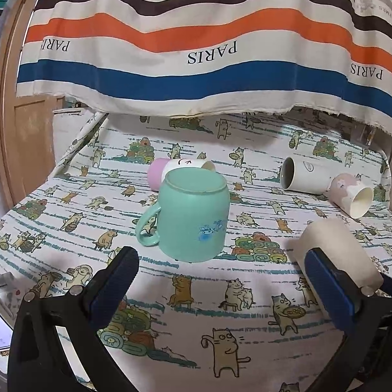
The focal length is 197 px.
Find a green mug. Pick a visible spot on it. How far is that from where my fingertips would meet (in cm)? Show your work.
Where the fingertips would meet: at (220, 242), depth ≈ 13.1 cm
Green mug: at (194, 216), depth ≈ 19.7 cm
Forward = object depth - fingertip depth = 19.7 - 13.1 = 6.6 cm
Right of the fingertips ≈ -2.6 cm
Down from the fingertips ≈ -0.9 cm
Straight-line distance = √(forward² + right² + down²) = √(6.6² + (-2.6)² + (-0.9)²) = 7.2 cm
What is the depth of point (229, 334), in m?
0.15
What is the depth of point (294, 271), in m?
0.23
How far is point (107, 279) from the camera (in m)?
0.07
